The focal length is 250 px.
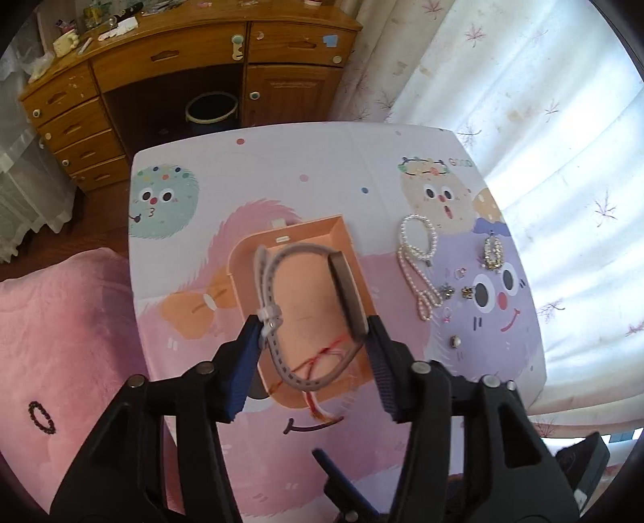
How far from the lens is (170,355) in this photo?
0.22 m

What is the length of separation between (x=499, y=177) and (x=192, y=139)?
0.61 m

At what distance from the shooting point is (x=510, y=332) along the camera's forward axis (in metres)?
0.34

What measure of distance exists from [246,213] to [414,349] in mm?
280

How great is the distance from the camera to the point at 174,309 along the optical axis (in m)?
0.24

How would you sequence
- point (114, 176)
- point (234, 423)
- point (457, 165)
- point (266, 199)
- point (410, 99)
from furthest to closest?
point (114, 176) > point (410, 99) > point (457, 165) > point (266, 199) > point (234, 423)

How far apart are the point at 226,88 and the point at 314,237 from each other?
3.235ft

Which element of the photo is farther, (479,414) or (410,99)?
(410,99)

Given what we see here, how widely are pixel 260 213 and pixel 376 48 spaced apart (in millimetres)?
654

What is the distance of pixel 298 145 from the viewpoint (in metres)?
0.36

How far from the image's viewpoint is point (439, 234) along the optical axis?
0.36m

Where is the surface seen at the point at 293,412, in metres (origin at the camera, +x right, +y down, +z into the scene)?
(-0.025, 0.178, 0.234)

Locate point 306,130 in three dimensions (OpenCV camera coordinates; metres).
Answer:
(-0.016, -0.203, 0.374)

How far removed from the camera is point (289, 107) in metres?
0.82

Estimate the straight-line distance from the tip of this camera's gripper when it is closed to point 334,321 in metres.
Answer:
0.15

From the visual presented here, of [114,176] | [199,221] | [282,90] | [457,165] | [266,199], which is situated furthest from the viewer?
[114,176]

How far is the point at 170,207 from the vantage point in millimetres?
280

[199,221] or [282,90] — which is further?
[282,90]

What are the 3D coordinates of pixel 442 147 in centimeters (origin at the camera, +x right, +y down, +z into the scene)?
(27.6, -23.2, 45.5)

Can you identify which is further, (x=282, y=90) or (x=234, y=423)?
(x=282, y=90)

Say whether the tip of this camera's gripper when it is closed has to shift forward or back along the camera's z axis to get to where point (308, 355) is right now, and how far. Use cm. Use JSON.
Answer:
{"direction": "forward", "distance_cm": 12.7}

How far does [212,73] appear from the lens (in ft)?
2.21

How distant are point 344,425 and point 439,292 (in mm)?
225

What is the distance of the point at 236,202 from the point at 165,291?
0.14 m

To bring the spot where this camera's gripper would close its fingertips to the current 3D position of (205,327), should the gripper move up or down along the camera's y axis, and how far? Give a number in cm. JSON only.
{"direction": "down", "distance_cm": 4.7}

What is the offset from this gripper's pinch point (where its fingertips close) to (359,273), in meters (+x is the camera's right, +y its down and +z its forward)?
(0.046, -0.013, 0.131)

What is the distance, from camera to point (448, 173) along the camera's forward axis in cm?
42.6
